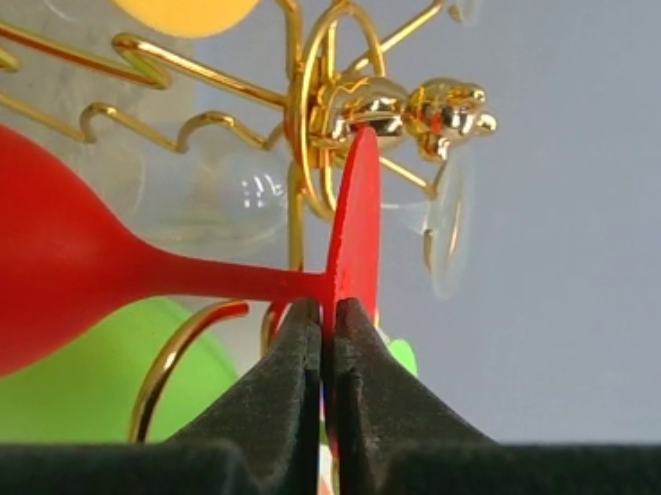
Query: Is point [218, 413] farther from the camera than point [491, 191]? Yes or no?
Result: No
Query: Tell me the distance between the camera and point [171, 221].
Result: 35.3cm
Query: From the camera's point of view, is point [202, 76] more than 42cm away? Yes or no?
Result: No
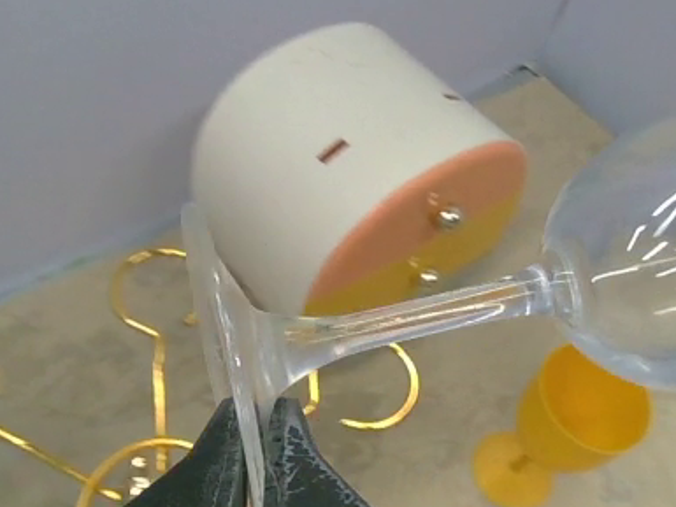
Query: Is point [150, 279] farther from the camera than point [148, 467]? Yes or no?
Result: Yes
Query: Tell me the distance between the camera and point [399, 9].
Result: 73.9cm
Query: From the camera's point of view, is point [460, 183] more than 100cm away? Yes or no?
Result: No
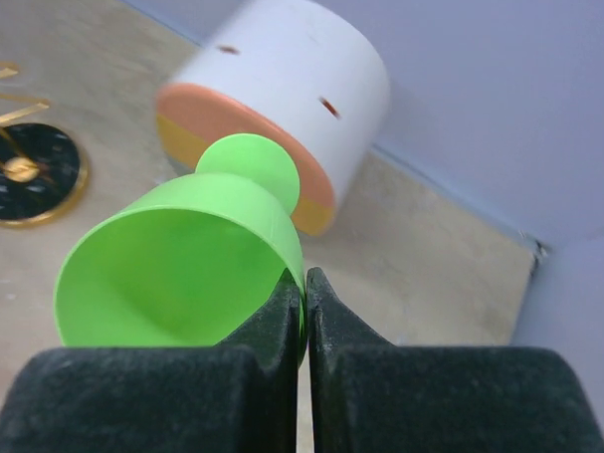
Query: Is point [467, 121] farther from the camera than point [62, 313]? Yes or no?
Result: Yes
Query: Tell me the distance between the camera and point [432, 182].
Result: 66.7cm
Query: From the camera's point of view, is point [65, 56] more than 100cm away? Yes or no?
Result: No
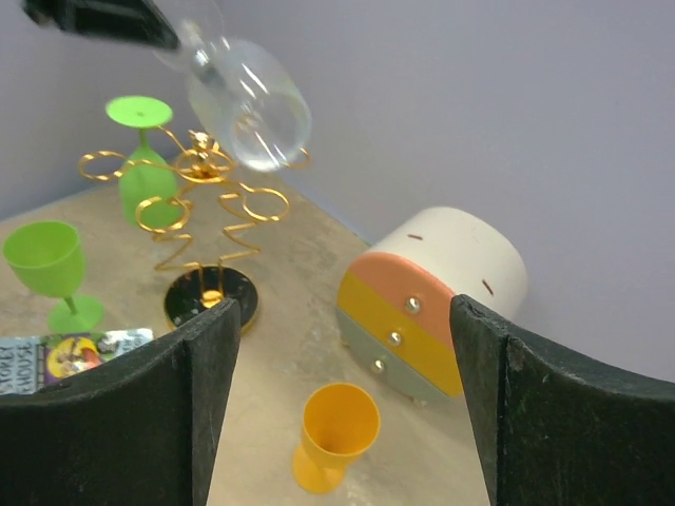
Query: Is point [226, 167] farther from the camera than point [247, 280]? Yes or no?
Result: No
Query: Tell me the distance between the camera and point [556, 236].
Result: 63.8cm
Query: From the camera's point of view, is point [39, 285] more than 100cm away? Yes or no?
Result: No
